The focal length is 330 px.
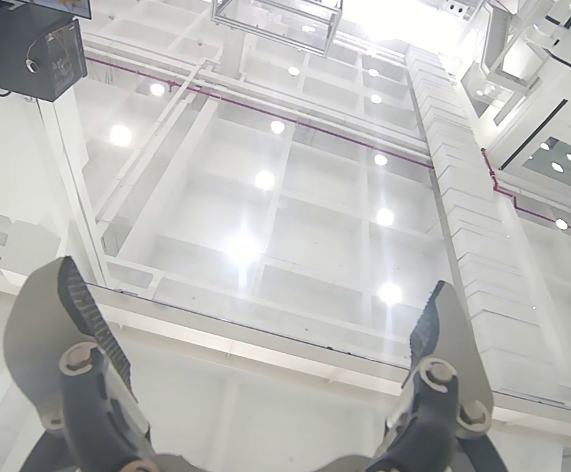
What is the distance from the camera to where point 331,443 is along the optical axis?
8.761 ft

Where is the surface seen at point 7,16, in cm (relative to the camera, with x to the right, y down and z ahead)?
(-113.7, -90.9, 126.2)

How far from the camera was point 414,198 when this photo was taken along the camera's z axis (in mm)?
4775

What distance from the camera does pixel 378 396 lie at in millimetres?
2845

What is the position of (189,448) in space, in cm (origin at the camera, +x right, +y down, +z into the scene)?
(-75.4, 167.8, 237.9)

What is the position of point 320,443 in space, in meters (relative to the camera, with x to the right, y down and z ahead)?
(0.307, 1.790, 2.667)

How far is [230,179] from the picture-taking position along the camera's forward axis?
390.7cm

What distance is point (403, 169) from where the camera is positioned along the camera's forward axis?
16.731ft

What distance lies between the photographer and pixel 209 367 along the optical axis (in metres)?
2.745

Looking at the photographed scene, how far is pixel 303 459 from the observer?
2553 millimetres

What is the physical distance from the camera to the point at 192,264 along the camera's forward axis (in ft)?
10.421

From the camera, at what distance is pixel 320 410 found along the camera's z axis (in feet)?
9.326

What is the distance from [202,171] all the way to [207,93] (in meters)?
1.421
